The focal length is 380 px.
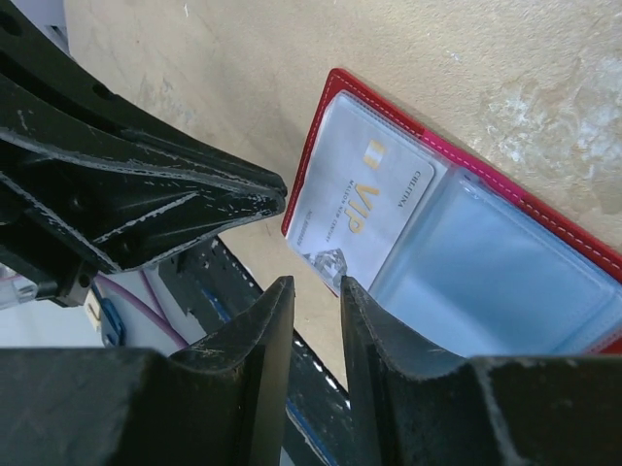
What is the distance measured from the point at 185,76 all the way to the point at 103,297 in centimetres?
52.0

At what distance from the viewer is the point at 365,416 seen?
3.01 inches

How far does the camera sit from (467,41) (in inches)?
5.16

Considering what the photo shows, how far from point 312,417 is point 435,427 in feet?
0.830

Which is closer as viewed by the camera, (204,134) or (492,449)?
(492,449)

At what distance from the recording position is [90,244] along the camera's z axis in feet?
0.508

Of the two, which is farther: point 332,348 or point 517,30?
point 332,348

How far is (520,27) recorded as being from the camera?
0.119 meters

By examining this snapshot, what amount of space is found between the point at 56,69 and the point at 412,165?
13.4cm

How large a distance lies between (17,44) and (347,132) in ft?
0.399

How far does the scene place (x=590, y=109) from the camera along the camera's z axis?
4.39 inches

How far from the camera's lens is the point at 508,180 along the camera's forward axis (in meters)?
0.133

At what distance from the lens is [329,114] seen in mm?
172

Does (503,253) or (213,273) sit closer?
(503,253)

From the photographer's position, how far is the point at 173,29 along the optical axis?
272 millimetres

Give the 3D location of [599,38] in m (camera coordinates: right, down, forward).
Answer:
(0.079, -0.056, 0.106)

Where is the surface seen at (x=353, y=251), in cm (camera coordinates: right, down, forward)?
(1.7, 0.6, 18.7)
